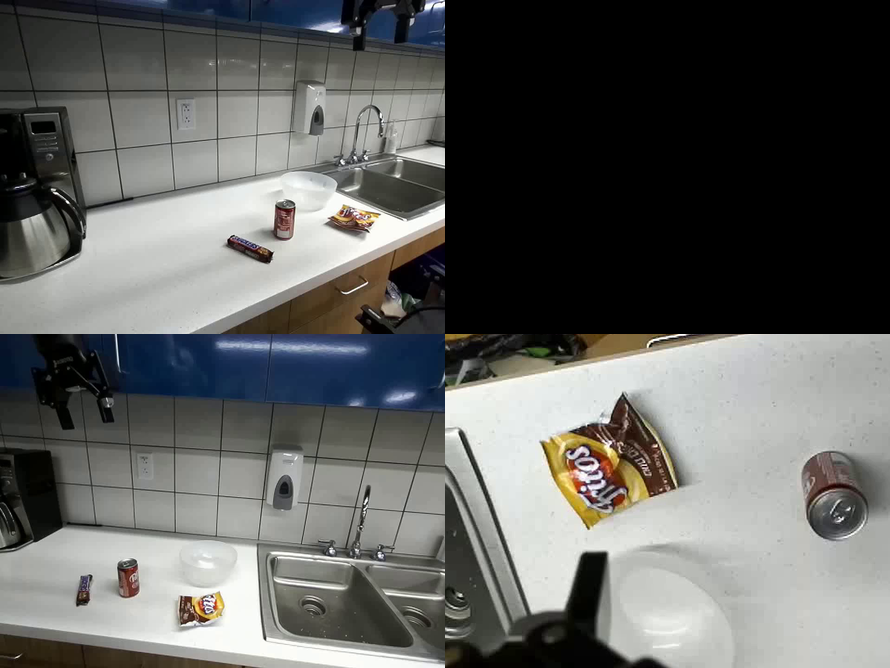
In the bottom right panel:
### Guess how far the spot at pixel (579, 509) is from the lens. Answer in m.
0.679 meters

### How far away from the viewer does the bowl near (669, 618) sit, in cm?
76.4 centimeters

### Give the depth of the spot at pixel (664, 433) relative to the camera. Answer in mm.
664 millimeters

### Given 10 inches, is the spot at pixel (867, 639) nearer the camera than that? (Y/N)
N

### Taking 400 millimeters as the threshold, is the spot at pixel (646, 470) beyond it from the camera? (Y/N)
Y

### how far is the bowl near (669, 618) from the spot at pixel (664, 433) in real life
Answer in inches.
9.7 inches

